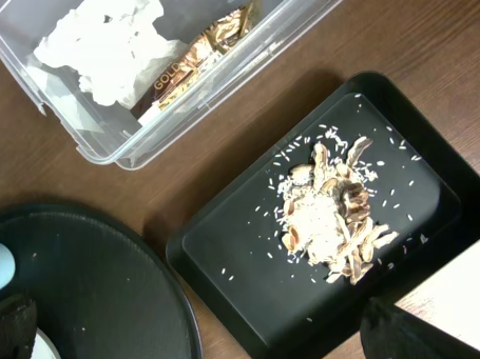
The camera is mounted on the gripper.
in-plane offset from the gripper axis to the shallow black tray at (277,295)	right 3 inches, down 7 inches
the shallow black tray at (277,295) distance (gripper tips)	12 inches
